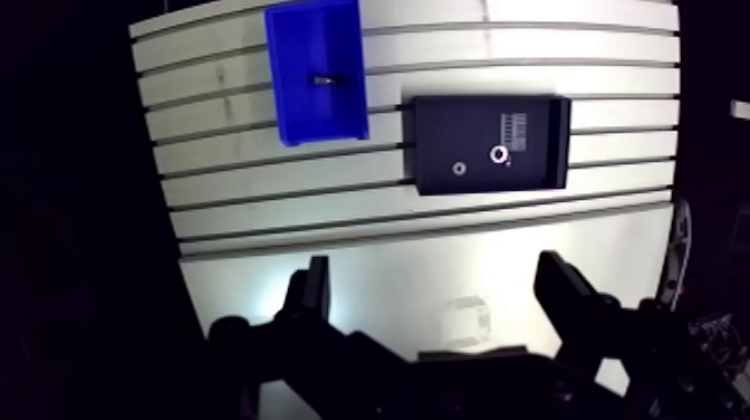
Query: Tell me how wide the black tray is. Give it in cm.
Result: The black tray: about 13 centimeters.
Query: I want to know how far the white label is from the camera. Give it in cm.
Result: I'd estimate 53 centimeters.
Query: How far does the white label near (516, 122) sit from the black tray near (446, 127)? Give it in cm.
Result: roughly 10 centimeters
